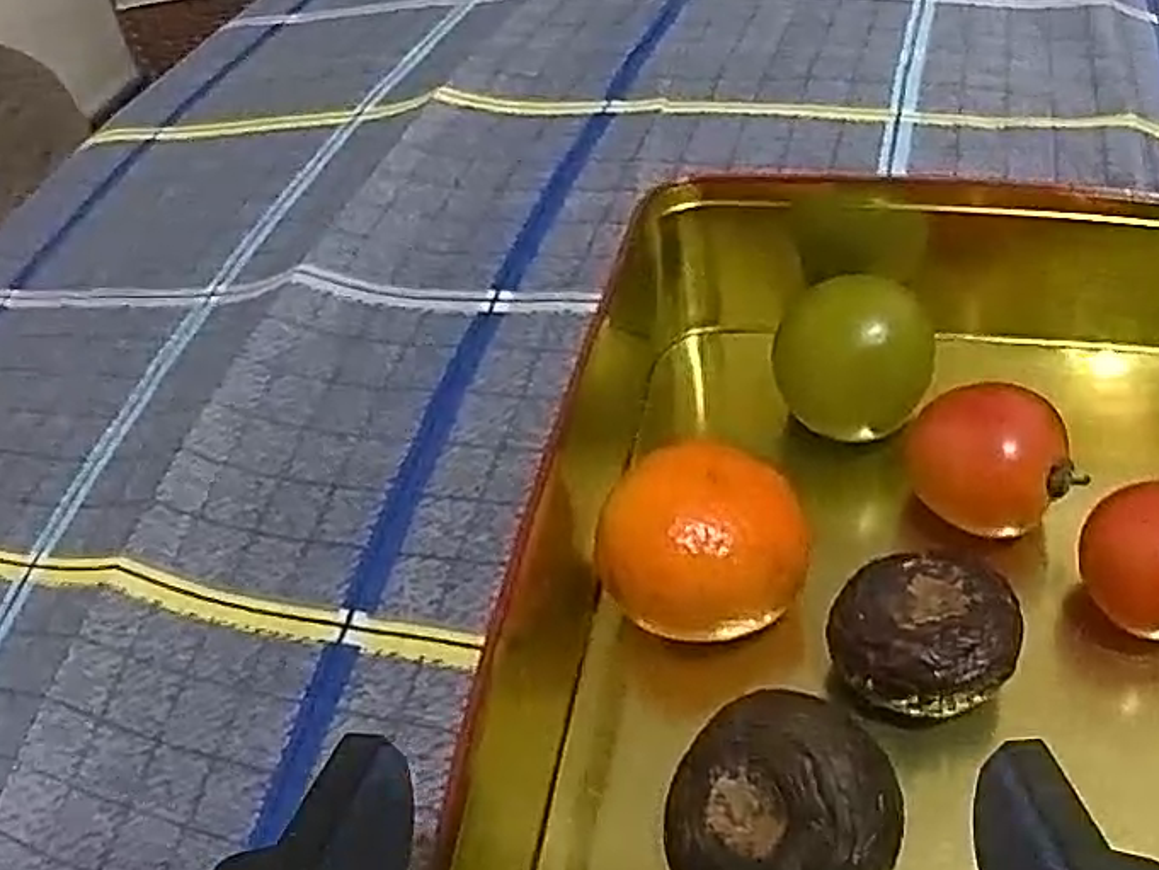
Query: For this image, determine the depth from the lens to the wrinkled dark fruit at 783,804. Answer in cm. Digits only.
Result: 15.7
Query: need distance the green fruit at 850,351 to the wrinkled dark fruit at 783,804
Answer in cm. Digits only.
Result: 10.1
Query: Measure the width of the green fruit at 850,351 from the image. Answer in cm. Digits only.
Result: 3.5
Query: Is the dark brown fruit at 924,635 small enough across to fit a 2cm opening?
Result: No.
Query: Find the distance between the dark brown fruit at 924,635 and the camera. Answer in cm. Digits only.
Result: 17.9
